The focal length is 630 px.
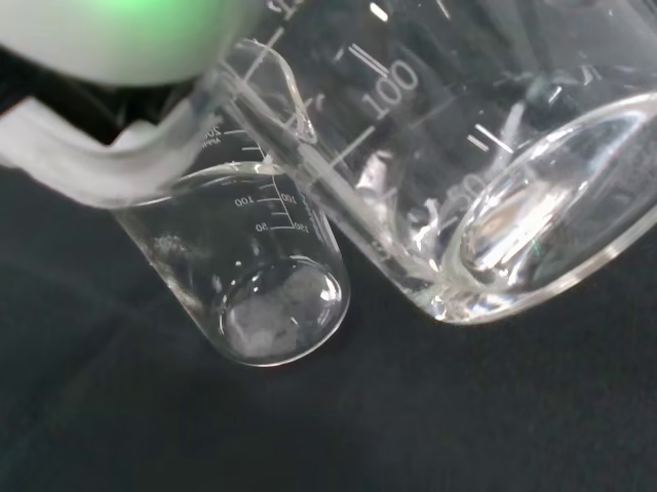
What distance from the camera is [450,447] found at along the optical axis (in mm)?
200

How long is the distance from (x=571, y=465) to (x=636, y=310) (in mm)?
62

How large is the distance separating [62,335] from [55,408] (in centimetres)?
4.0

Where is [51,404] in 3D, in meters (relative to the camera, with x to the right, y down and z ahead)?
(-0.114, 0.064, 0.257)

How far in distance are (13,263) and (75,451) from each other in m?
0.137

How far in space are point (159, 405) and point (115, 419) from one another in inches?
0.71

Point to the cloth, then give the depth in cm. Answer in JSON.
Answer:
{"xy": [412, 420], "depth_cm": 21.0}

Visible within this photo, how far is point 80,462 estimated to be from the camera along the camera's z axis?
233mm

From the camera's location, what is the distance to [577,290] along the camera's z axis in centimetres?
22.7

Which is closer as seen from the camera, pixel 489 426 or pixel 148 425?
pixel 489 426

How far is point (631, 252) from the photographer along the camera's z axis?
233 millimetres

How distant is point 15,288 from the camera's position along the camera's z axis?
31.8 centimetres

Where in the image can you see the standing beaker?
[263, 282]

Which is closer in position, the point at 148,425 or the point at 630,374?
the point at 630,374

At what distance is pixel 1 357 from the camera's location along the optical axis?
0.286 m

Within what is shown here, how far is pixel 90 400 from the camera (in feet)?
0.830

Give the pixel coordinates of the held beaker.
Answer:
(482, 185)

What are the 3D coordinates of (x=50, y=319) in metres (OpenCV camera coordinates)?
(-0.131, 0.034, 0.294)

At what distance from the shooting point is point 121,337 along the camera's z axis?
0.273 meters
